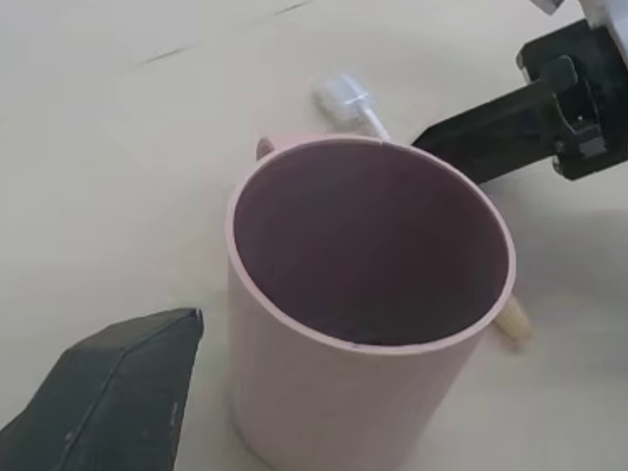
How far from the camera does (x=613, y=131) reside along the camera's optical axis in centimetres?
25.9

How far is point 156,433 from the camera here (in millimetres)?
82

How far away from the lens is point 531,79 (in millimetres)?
275

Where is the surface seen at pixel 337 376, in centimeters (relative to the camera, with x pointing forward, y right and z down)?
(16.1, 0.6, 3.5)

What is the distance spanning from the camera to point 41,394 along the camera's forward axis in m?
0.07

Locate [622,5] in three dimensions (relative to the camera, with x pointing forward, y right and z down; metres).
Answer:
(0.249, 0.118, -0.088)

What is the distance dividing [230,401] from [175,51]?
23.0cm

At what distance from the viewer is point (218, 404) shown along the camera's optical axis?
9.58 inches

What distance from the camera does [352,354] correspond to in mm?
150

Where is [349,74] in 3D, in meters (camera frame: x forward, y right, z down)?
(0.394, 0.021, -0.093)

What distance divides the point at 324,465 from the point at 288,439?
0.02 meters

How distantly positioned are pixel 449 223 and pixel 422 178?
16 millimetres

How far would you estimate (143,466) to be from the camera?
0.08m

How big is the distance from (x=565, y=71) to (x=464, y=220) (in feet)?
0.32

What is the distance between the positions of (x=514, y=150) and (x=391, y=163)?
9.2 cm

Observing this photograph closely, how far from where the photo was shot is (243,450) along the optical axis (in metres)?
0.23

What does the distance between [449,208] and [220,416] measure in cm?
11.2

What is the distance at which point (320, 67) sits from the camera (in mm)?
396
